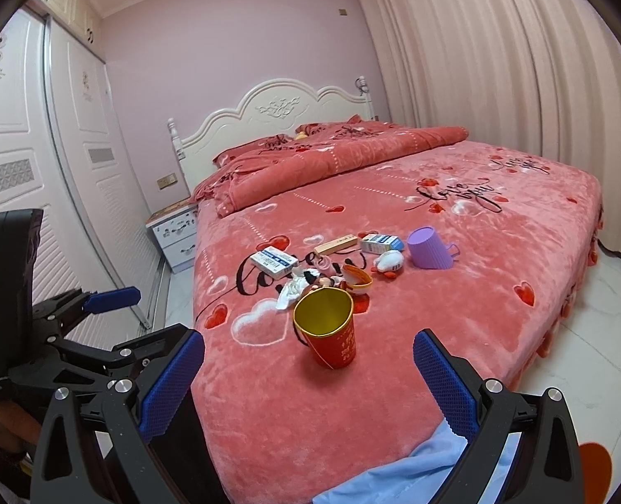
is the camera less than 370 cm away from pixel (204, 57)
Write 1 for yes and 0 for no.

1

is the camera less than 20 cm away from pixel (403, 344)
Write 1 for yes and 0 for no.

0

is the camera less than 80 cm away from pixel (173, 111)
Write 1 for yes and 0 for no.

0

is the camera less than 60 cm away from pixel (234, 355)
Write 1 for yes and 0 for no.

1

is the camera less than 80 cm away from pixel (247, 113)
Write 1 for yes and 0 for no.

0

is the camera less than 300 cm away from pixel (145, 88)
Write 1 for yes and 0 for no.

1

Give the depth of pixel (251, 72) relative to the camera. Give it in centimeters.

176 cm.

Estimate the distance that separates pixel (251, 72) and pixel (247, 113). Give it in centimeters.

39 cm.

